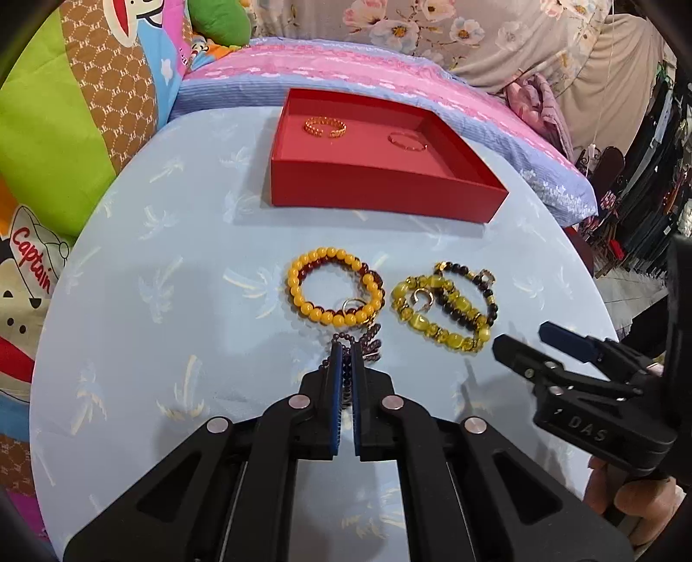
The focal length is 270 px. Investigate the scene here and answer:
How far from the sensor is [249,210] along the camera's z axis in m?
0.219

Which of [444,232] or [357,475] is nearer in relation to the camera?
[357,475]

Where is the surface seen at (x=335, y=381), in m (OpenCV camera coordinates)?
(-0.003, 0.033, 0.083)

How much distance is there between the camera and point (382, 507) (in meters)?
0.110

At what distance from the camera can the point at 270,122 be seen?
332mm

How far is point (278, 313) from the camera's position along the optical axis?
6.72 inches

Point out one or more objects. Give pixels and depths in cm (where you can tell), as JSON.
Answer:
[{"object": "red tray", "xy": [381, 190], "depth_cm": 22.4}, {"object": "yellow bead bracelet", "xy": [335, 288]}, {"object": "dark purple bead chain", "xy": [372, 346]}]

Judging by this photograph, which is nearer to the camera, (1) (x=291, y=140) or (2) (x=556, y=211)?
(1) (x=291, y=140)

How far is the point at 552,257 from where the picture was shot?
27.7 centimetres

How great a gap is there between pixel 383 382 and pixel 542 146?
3.201 feet

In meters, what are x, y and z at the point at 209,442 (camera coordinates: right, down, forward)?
(-0.034, 0.040, 0.051)

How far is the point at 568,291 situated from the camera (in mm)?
248

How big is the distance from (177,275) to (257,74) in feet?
1.522

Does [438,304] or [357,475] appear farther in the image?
[438,304]

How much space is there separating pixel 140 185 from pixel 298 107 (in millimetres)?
257

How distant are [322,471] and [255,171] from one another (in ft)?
0.891

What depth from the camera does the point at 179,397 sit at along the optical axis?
0.409ft

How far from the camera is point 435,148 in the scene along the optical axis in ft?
1.200
